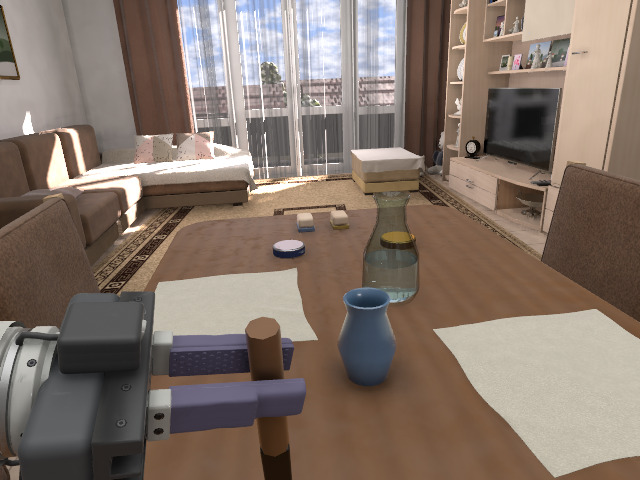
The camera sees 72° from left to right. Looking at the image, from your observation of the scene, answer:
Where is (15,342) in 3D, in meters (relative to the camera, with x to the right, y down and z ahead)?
(-0.146, 0.049, 0.212)

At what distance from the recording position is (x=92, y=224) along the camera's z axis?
302.7 centimetres

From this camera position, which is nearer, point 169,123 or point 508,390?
point 508,390

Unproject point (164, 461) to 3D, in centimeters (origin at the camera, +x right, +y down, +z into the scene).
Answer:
(-17.6, 25.0, 49.9)

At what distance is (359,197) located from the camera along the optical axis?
4700 mm

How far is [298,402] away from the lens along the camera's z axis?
0.823 feet

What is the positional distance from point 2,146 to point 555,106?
411.9 centimetres

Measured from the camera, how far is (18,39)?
13.191ft

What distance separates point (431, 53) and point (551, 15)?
233.3 centimetres

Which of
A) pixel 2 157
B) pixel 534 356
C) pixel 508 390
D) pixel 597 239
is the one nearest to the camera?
pixel 508 390

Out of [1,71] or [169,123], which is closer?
[1,71]

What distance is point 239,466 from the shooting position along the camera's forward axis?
488 mm

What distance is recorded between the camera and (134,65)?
16.745 feet

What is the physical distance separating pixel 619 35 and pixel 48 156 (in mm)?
4286

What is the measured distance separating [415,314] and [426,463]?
33.2 centimetres

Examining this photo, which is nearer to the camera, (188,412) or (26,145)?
(188,412)

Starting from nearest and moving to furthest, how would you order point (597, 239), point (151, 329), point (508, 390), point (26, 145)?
point (151, 329), point (508, 390), point (597, 239), point (26, 145)

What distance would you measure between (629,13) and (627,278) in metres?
2.275

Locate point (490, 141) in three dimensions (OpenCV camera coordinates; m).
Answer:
(1.702, -0.983, 4.408)

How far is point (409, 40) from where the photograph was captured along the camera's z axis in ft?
17.974

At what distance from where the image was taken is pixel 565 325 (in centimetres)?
73.5

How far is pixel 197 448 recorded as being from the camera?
1.689 ft

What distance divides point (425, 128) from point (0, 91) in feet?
15.148
